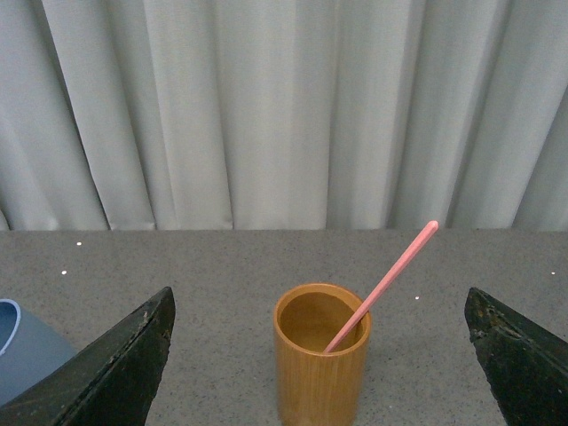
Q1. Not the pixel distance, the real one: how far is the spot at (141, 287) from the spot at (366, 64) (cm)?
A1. Around 47.2 centimeters.

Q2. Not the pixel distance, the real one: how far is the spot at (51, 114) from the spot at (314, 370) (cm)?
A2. Around 53.5 centimeters.

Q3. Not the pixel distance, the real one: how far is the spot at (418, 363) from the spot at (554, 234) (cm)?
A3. Around 42.2 centimeters.

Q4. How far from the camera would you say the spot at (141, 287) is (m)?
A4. Depth: 0.512 meters.

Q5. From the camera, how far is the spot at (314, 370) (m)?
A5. Depth: 0.278 meters.

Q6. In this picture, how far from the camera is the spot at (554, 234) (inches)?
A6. Maybe 24.7 inches.

